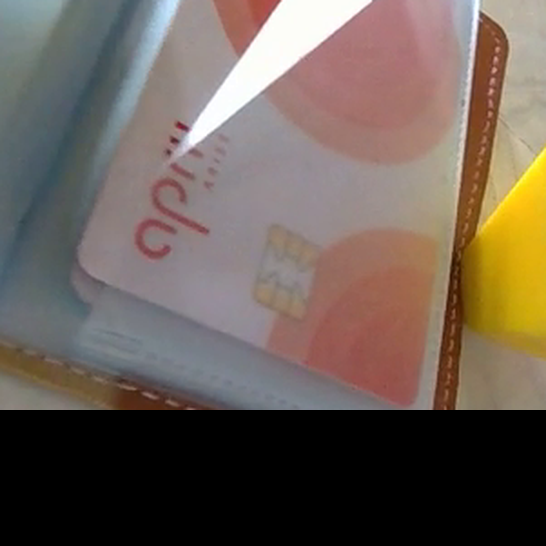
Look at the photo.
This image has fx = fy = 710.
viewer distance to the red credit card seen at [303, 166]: 4 in
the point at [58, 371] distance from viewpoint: 3 in
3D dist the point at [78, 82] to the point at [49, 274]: 1 in
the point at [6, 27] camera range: 3 in
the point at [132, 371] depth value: 3 in
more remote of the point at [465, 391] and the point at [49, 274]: the point at [465, 391]
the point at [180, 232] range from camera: 4 in
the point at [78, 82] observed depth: 4 in
